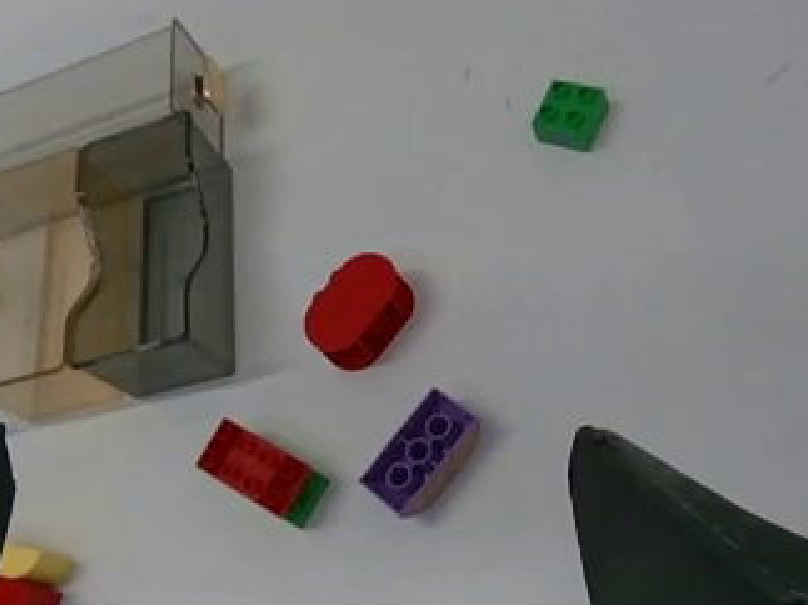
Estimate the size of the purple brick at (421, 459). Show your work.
Physical size ≈ 6.3 cm
Opposite edges: (386, 504), (462, 408)
Size in pixels = √((462 − 386)² + (504 − 408)²) = 122 px
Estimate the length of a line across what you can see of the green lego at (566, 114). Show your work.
Physical size ≈ 3.6 cm
Opposite edges: (539, 108), (602, 123)
Size in pixels = √((602 − 539)² + (123 − 108)²) = 65 px
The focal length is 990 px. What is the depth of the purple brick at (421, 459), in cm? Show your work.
Depth = focal length × physical size ÷ size in pixels = 990 × 6.3 ÷ 122 = 51.1 cm
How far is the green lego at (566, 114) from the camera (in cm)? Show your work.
Depth = focal length × physical size ÷ size in pixels = 990 × 3.6 ÷ 65 = 54.8 cm
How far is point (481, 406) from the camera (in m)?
0.521
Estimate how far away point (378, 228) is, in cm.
59.1
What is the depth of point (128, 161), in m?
0.640
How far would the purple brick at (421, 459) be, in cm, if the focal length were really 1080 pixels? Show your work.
Depth = focal length × physical size ÷ size in pixels = 1080 × 6.3 ÷ 122 = 55.8 cm
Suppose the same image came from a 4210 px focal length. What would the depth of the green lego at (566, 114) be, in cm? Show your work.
Depth = focal length × physical size ÷ size in pixels = 4210 × 3.6 ÷ 65 = 233.2 cm
